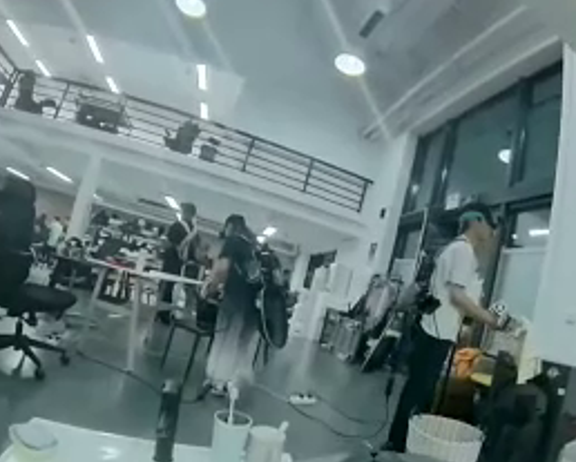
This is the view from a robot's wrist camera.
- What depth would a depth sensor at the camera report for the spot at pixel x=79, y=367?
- About 2.2m.
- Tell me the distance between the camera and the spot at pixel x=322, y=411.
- About 2.4m.
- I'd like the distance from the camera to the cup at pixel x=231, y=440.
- About 0.6m.
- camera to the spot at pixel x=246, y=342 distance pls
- About 2.5m.
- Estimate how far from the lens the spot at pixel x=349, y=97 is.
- About 6.8m.
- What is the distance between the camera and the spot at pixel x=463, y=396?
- About 2.4m.
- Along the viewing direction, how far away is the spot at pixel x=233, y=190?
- About 6.5m.
